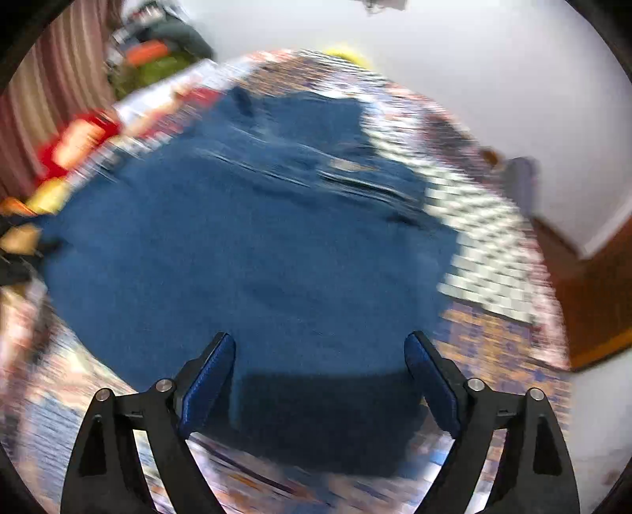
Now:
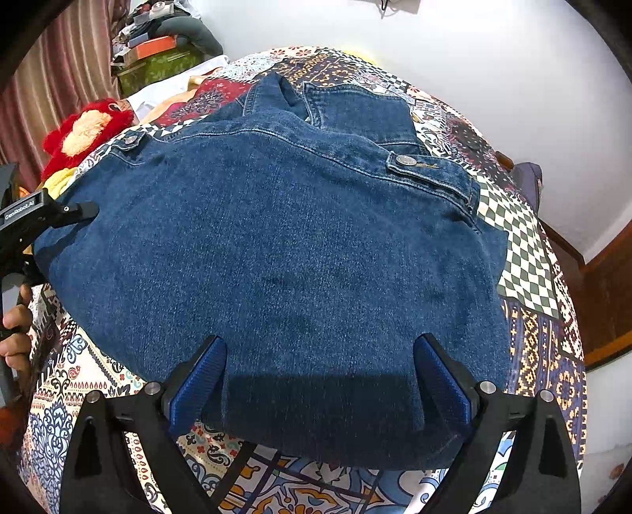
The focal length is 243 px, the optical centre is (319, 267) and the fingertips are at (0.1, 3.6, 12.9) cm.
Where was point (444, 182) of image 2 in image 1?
[384, 185]
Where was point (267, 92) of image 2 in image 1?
[223, 108]
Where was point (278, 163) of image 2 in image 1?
[219, 181]
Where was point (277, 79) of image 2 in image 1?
[236, 93]
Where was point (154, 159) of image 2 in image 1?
[134, 177]
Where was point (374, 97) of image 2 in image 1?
[327, 102]
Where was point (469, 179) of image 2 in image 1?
[419, 179]
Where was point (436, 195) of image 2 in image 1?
[374, 199]
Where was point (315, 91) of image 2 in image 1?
[271, 102]
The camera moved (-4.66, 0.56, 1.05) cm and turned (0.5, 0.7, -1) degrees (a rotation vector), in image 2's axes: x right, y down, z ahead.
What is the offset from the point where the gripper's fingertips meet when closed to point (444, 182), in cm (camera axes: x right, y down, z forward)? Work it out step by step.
Same point in image 1: (384, 185)
Lens distortion: too large to triangulate
Estimated depth ≈ 15.8 cm
Right of the camera ≈ 9.5 cm
Down from the camera ≈ -6.4 cm
From the fingertips = (right, down, depth) − fingertips = (9.5, -6.4, 15.8) − (0.1, 3.6, 12.9) = (9.4, -10.0, 2.9) cm
Would closing now pinch that exact spot? no
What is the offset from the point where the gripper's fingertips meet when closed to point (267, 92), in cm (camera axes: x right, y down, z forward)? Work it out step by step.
Same point in image 1: (223, 108)
Lens distortion: too large to triangulate
Estimated depth ≈ 19.6 cm
Right of the camera ≈ -5.3 cm
Down from the camera ≈ -17.8 cm
From the fingertips = (right, down, depth) − fingertips = (-5.3, -17.8, 19.6) − (0.1, 3.6, 12.9) = (-5.4, -21.4, 6.7) cm
Would closing now pinch that exact spot? no
